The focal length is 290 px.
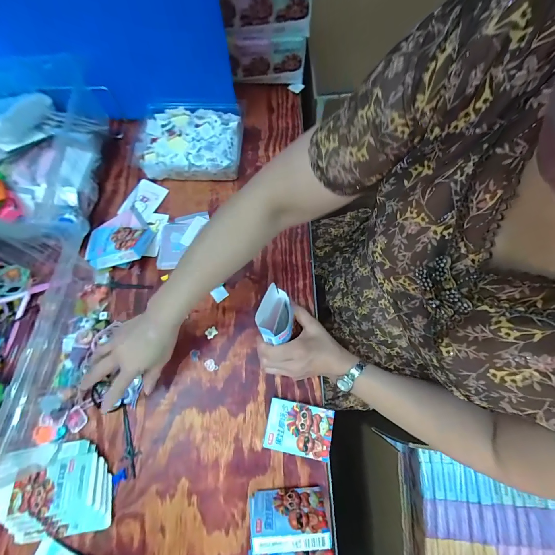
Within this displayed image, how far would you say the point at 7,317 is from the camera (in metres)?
0.490

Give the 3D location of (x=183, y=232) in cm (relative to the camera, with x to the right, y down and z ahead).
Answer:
(-17.7, -8.4, 53.9)

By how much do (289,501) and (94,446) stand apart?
0.293 metres

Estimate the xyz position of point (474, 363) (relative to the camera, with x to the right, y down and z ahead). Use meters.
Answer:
(0.159, 0.070, 0.232)

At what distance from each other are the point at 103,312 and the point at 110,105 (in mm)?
461

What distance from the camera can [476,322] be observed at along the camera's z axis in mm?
223

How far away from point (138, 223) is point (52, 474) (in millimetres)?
408

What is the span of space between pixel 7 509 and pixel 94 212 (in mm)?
481

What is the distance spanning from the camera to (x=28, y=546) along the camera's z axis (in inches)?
15.33

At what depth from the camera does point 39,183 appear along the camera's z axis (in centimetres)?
50.7

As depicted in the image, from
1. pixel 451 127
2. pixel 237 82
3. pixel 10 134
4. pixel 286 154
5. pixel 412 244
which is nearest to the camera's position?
pixel 451 127

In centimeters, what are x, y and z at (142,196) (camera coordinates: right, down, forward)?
(-27.1, -16.2, 57.5)

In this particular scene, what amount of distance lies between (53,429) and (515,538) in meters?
0.866

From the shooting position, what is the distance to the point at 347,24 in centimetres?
89.8

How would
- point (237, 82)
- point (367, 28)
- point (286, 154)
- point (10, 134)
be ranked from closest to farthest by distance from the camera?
point (286, 154) → point (10, 134) → point (237, 82) → point (367, 28)

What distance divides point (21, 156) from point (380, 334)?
2.313 ft

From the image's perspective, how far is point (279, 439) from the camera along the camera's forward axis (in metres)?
0.402

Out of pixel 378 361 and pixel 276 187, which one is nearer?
pixel 276 187

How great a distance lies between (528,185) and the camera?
181 mm

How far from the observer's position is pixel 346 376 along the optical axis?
39.5 centimetres

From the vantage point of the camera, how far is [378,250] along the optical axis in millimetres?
294

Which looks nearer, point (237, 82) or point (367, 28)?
point (237, 82)

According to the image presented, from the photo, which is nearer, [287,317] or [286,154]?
[286,154]
